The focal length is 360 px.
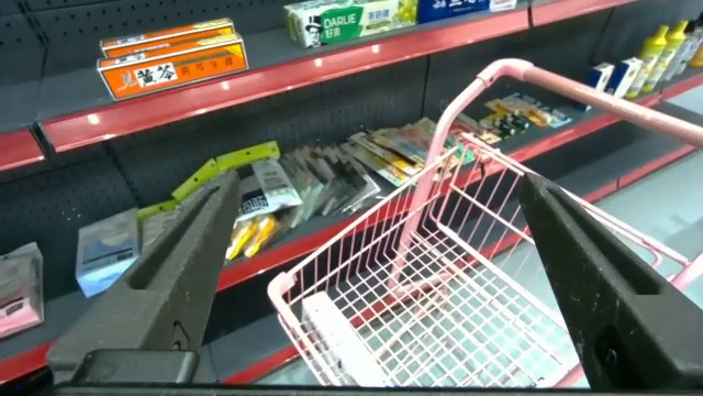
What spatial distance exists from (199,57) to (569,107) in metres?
1.202

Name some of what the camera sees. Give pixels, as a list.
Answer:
- cart (439, 275)

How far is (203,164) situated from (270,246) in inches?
12.40

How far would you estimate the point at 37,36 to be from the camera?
26.41 inches

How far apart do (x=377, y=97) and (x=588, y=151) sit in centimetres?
107.5

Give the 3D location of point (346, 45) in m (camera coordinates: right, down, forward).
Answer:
(0.002, -0.264, 0.619)

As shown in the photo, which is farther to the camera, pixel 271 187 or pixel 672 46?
pixel 672 46

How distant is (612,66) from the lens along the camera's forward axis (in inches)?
45.42

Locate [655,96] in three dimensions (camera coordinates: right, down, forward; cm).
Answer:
(112.3, -37.6, 129.5)

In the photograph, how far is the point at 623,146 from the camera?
5.467ft

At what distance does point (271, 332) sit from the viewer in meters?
1.125

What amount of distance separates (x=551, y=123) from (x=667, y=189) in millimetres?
927

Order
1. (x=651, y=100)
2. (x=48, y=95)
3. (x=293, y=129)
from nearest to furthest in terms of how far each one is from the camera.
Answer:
1. (x=48, y=95)
2. (x=293, y=129)
3. (x=651, y=100)

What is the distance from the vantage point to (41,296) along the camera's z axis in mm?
770

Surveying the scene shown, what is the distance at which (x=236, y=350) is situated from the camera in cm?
110.3

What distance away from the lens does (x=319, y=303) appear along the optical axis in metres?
0.594

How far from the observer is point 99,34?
2.322 ft

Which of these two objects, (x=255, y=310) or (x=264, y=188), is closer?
(x=264, y=188)
